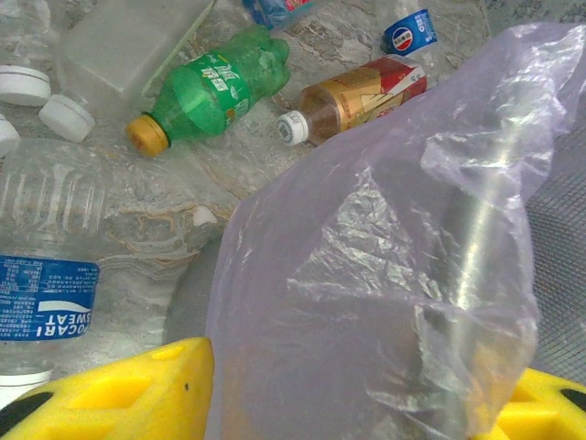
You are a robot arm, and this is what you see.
> If a lidar swept both from the same distance, which of the orange cap at (x=145, y=133) or the green bottle at (x=208, y=92) would it hit with fewer beams?
The orange cap.
> Which word should not go in the gap of 'in real life, the green bottle at (x=208, y=92) is ___ than the white cap at (x=61, y=114)', smaller or bigger?
Smaller.
> If this photo were rotated 90 degrees clockwise, would the white cap at (x=61, y=114) be above or below the green bottle at (x=208, y=92)?
Above.
> If the green bottle at (x=208, y=92) is nudged a bit to the right in the camera view, does the horizontal gap between it and the white cap at (x=61, y=114) shrink?
No.
